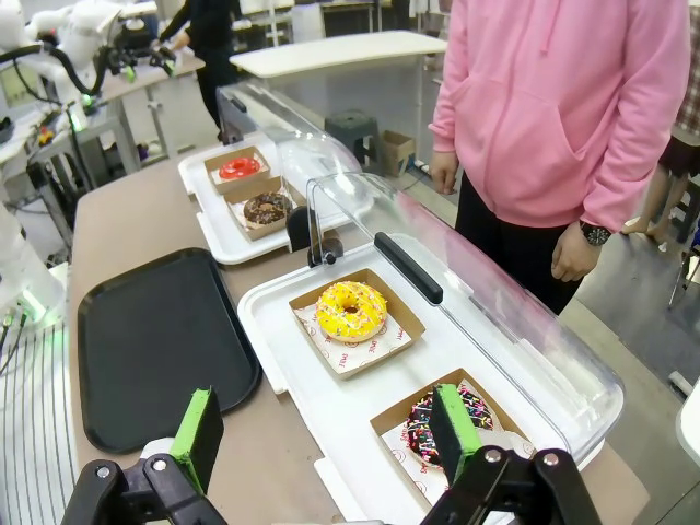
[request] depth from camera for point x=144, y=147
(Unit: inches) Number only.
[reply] 103.2
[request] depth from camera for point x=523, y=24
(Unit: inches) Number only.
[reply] 18.6
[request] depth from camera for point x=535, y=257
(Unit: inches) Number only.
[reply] 29.3
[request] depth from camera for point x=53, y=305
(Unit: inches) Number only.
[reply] 30.8
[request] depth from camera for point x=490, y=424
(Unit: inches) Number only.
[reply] 15.2
